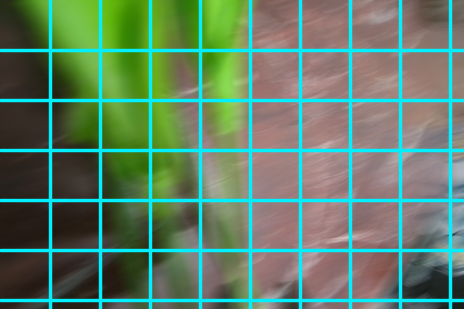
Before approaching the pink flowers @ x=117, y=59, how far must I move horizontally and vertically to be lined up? 0.030 metres left and 0.079 metres up.
